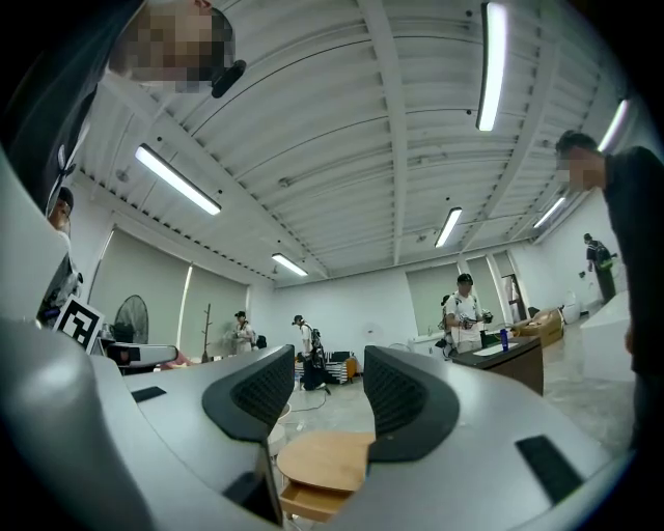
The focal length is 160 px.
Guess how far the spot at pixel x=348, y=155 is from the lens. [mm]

I'd estimate 1435 mm.

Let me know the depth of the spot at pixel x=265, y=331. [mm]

Estimated at 3995 mm.

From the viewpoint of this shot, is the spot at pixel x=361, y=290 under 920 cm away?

Yes.

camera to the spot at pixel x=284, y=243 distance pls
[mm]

Roughly 2638 mm from the viewpoint.

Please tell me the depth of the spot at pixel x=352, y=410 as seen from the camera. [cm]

Around 167.1 cm.

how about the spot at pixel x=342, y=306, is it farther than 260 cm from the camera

Yes.

